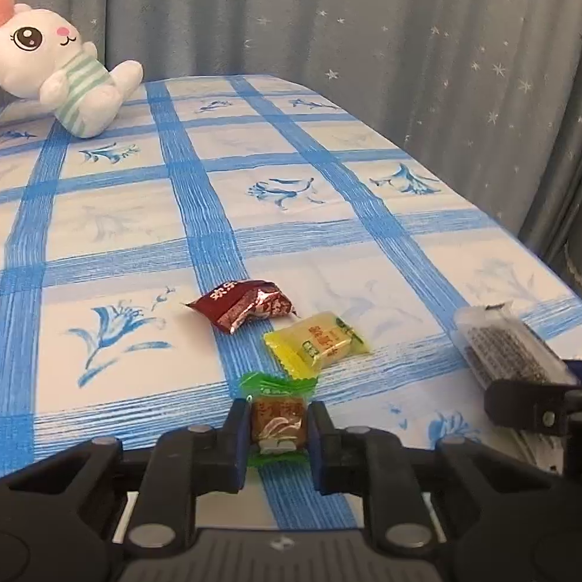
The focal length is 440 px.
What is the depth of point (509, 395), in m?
0.153
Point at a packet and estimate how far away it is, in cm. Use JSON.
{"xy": [505, 343], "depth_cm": 17.6}
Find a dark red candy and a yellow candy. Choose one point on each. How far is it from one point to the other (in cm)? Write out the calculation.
Dark red candy: pixel (242, 303), depth ≈ 20.6 cm
Yellow candy: pixel (318, 339), depth ≈ 19.8 cm
Gap in the image plane ≈ 3.9 cm
Depth gap = 20.6 - 19.8 = 0.8 cm
Straight-line distance = √(gap in the image plane² + depth gap²) = √(3.9² + 0.8²) = 4.0 cm
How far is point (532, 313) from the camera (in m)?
0.240
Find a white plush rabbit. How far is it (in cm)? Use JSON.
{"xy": [58, 73], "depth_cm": 32.4}
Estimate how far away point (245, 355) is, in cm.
20.1
